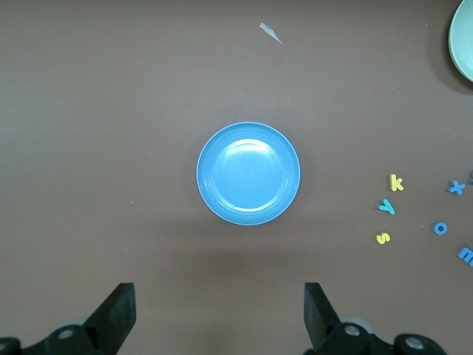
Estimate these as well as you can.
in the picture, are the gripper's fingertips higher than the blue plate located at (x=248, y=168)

No.

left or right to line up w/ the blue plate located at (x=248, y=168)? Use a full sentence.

Relative to my fingers, the blue plate located at (x=248, y=168) is on my right.

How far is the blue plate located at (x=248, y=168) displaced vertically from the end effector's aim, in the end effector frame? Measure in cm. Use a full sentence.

In the end effector frame, the vertical misalignment between the approach axis and the blue plate located at (x=248, y=168) is 5.1 centimetres up.

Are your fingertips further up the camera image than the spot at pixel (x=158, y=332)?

Yes.

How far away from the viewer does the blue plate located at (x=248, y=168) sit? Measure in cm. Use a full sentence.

The distance between the camera and the blue plate located at (x=248, y=168) comes out to 56.3 centimetres.

